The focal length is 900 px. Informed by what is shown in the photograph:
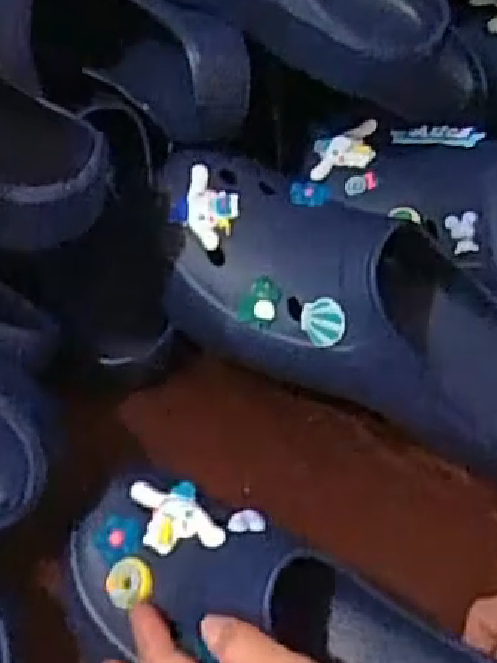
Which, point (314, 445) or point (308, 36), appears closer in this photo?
point (308, 36)

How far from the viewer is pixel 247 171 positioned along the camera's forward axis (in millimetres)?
570

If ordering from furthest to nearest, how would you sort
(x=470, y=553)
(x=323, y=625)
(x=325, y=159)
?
(x=325, y=159), (x=470, y=553), (x=323, y=625)

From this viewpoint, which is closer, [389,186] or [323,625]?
[323,625]

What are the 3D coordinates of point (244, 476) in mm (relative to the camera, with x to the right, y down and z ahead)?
(-3, 88, 574)

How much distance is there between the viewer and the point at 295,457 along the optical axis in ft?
1.897

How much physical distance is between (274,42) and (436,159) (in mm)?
147

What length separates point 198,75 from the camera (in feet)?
1.849

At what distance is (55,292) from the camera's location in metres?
0.592

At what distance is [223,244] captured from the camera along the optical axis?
548 millimetres

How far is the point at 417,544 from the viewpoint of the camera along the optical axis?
572mm

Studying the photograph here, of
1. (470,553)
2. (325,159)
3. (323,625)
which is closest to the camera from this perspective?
(323,625)

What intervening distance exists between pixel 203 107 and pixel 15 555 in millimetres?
298

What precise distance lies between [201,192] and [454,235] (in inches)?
6.47

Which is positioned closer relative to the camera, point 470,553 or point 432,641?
point 432,641

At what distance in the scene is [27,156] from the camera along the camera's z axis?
498 mm

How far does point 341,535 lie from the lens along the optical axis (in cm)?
57.6

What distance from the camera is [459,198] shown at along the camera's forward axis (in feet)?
1.928

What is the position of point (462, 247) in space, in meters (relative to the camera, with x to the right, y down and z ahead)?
(0.136, -0.054, 0.578)

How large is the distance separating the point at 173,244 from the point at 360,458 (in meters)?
0.176

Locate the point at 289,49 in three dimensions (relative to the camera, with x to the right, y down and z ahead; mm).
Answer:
(25, -172, 539)

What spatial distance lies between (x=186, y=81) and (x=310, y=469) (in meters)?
0.258

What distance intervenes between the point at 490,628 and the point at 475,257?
0.714ft
